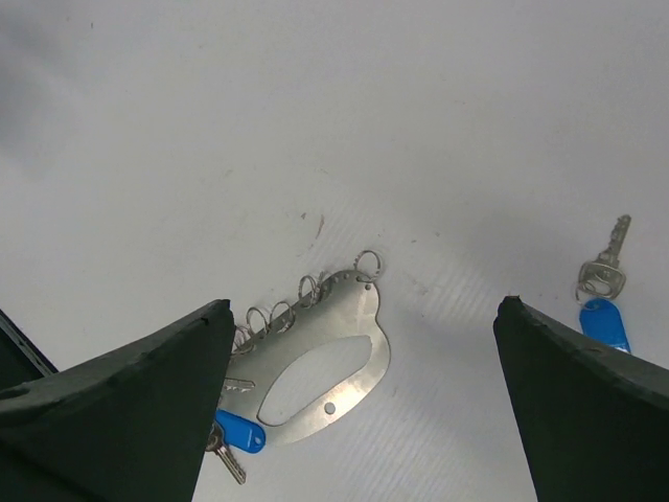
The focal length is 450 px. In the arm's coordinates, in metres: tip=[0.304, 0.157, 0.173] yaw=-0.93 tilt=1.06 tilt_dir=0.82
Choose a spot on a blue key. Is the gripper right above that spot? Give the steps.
Blue key: at (599, 316)
Where the gripper would land: (440, 315)
Gap right in the image ≈ 0.095 m
Gap up in the image ≈ -0.002 m
Image right, in the arm's axes = (cos(yaw), sin(yaw)) = (cos(-0.93), sin(-0.93)) = (0.598, -0.802)
Image up, in the arm's axes = (-sin(yaw), cos(yaw)) = (0.802, 0.598)
Move = gap right · image right + gap up · image up = 0.095 · (0.598, -0.802) + (-0.002) · (0.802, 0.598) = (0.055, -0.077) m
New position = tip + move = (0.304, 0.157) + (0.055, -0.077) = (0.359, 0.080) m
Distance to move = √(0.055² + (-0.077)²) = 0.095 m
Lined up (within 0.02 m)? 0.095 ≥ 0.02, so no
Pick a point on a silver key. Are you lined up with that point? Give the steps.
Silver key: at (602, 277)
Where the gripper would land: (440, 315)
Gap right in the image ≈ 0.098 m
Gap up in the image ≈ 0.021 m
Image right, in the arm's axes = (cos(yaw), sin(yaw)) = (cos(-0.93), sin(-0.93)) = (0.598, -0.802)
Image up, in the arm's axes = (-sin(yaw), cos(yaw)) = (0.802, 0.598)
Move = gap right · image right + gap up · image up = 0.098 · (0.598, -0.802) + 0.021 · (0.802, 0.598) = (0.075, -0.066) m
New position = tip + move = (0.304, 0.157) + (0.075, -0.066) = (0.379, 0.091) m
Distance to move = √(0.075² + (-0.066)²) = 0.100 m
Lined up (within 0.02 m)? 0.100 ≥ 0.02, so no
